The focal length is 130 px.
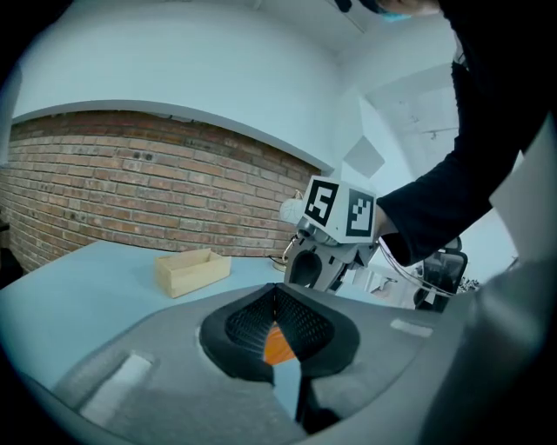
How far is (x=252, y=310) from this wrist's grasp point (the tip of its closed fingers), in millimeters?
42

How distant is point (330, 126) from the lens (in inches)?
31.34

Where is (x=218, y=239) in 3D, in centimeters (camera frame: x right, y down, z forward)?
(-30.4, 9.1, 66.5)

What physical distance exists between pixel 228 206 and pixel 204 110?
1.572 ft

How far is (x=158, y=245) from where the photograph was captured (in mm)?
517

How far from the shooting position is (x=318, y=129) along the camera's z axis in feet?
2.451

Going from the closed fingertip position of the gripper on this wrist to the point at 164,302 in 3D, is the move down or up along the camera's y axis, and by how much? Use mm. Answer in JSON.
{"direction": "down", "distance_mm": 146}

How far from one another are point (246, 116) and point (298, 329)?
29.73 inches

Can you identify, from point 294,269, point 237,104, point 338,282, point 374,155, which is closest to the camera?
point 338,282

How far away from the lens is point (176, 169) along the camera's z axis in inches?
20.65

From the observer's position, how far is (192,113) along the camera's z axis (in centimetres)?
44.0

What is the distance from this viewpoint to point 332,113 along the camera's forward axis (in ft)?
2.620

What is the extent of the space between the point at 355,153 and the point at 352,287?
0.834 meters

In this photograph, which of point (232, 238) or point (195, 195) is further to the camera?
point (232, 238)

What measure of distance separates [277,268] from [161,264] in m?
0.498

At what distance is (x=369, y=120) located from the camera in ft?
2.286

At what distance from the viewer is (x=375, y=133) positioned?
2.421ft

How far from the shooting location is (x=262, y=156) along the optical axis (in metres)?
0.728

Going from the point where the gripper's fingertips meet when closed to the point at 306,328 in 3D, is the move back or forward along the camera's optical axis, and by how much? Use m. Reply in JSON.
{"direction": "back", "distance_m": 0.042}

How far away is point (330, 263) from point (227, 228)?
2.035ft

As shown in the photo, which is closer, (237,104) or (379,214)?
(379,214)

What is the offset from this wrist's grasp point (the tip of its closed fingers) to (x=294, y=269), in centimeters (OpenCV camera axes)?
(2.4, 2.8, 10.6)

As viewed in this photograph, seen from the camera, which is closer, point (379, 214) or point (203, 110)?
point (379, 214)

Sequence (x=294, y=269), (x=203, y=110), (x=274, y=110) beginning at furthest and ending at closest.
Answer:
(x=274, y=110) → (x=203, y=110) → (x=294, y=269)

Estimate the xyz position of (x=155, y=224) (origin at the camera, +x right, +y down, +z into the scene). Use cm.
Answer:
(-58.2, 1.0, 50.3)

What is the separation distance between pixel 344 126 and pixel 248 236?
100.6 cm

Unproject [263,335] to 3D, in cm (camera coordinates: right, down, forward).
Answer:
(-1.0, 8.7, 8.3)
